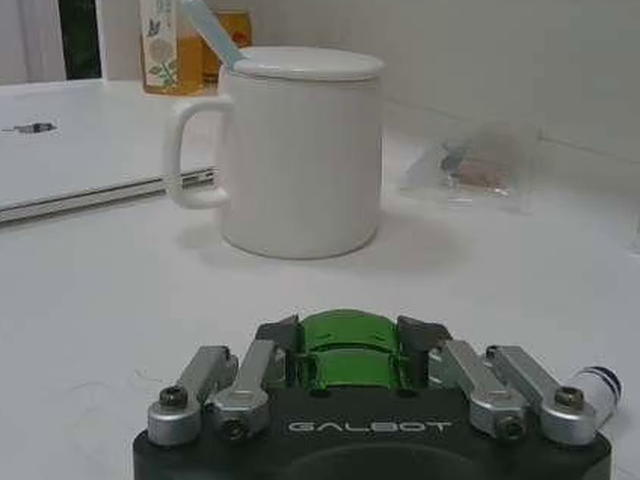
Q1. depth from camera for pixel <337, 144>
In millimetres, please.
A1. 281 millimetres

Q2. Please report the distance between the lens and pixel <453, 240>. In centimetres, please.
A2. 33.4 centimetres

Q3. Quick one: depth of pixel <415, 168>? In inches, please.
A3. 16.8 inches

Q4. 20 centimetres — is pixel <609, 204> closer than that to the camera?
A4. no

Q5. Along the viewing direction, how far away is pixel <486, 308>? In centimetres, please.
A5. 26.7 centimetres

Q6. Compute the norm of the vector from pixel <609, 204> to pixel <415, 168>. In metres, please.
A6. 0.132 metres

